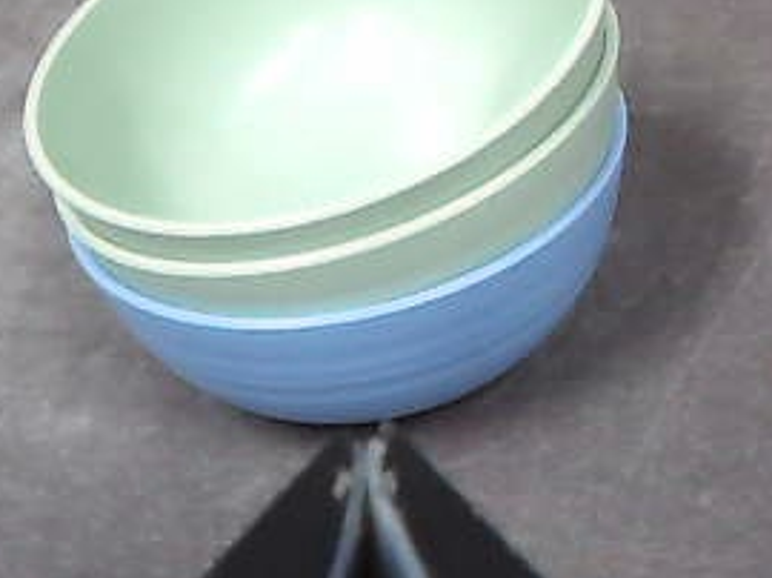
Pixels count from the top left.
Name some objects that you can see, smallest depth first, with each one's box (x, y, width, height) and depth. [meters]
light green bowl: [57, 9, 563, 306], 0.256 m
blue bowl: [71, 100, 555, 323], 0.268 m

